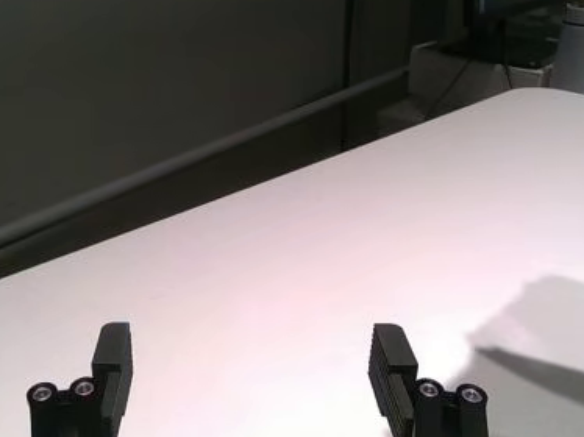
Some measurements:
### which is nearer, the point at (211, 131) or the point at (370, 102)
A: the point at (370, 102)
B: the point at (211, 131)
B: the point at (211, 131)

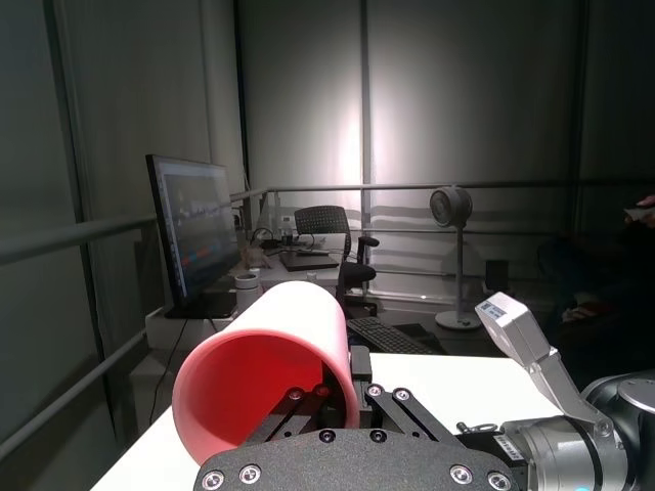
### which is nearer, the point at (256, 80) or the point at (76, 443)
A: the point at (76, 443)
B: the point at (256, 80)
A: the point at (76, 443)

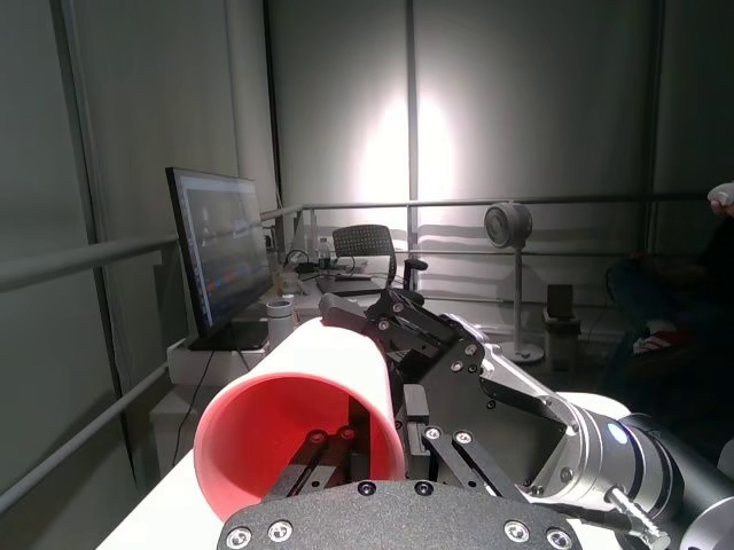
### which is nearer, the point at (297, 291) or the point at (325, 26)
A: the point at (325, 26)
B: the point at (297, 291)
B: the point at (297, 291)

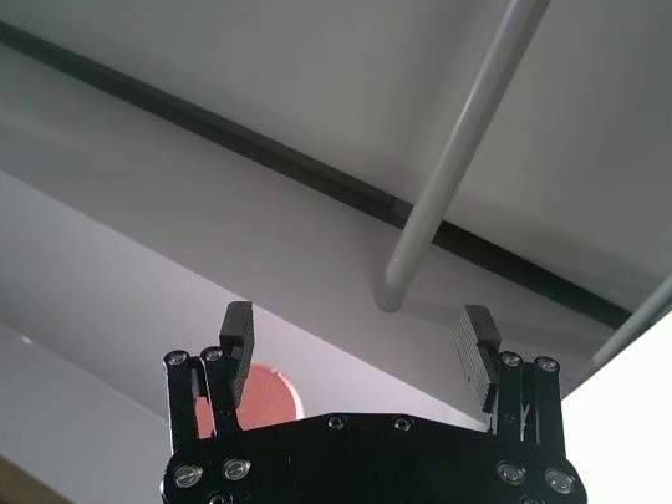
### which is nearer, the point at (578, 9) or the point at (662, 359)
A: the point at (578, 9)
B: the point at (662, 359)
B: the point at (662, 359)

